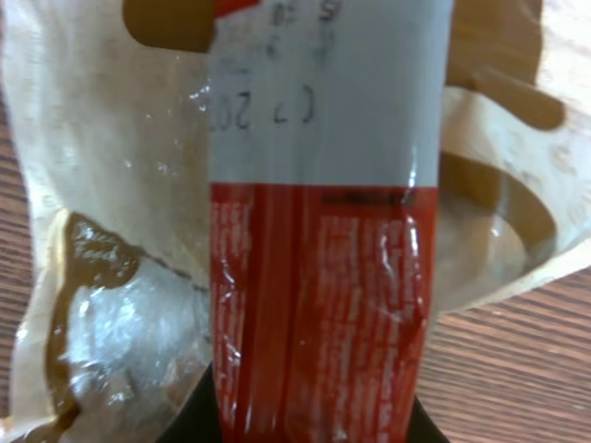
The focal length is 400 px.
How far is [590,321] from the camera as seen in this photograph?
130mm

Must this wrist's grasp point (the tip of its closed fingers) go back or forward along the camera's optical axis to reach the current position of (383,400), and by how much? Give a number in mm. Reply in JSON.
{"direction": "back", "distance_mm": 40}

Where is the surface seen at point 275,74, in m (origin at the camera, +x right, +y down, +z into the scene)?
(-0.003, -0.022, 0.061)

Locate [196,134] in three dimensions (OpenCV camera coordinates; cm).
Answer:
(-2.5, -2.2, 9.9)

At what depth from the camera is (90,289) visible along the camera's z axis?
0.110 metres

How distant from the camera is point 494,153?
0.111m

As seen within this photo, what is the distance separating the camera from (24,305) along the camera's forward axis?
0.110m

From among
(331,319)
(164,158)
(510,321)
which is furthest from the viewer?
(510,321)

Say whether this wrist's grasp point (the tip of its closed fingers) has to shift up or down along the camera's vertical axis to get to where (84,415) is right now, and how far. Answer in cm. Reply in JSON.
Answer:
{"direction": "down", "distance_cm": 2.3}

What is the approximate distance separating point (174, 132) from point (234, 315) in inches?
2.28

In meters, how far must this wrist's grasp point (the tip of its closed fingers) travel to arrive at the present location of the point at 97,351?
0.058

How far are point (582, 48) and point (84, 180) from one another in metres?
0.135

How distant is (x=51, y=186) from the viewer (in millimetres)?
102

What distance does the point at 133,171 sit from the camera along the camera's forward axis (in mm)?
103

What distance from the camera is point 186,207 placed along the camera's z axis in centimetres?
10.4

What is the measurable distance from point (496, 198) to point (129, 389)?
11.9 centimetres

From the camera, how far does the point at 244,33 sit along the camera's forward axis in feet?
0.208

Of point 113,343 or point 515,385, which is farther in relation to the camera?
point 515,385

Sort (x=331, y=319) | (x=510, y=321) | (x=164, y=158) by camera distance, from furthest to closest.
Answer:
(x=510, y=321) → (x=164, y=158) → (x=331, y=319)

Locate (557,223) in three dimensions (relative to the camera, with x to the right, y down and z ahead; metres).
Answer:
(0.077, 0.001, 0.117)

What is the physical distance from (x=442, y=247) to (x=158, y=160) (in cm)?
8.2

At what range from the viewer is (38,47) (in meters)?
0.094

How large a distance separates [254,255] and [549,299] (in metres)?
0.111

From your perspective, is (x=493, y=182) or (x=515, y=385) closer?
(x=493, y=182)

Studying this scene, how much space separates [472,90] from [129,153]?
0.091 metres

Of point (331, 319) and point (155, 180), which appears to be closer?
point (331, 319)

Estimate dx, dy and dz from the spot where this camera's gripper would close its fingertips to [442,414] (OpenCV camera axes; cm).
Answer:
(5.1, 3.1, 4.0)
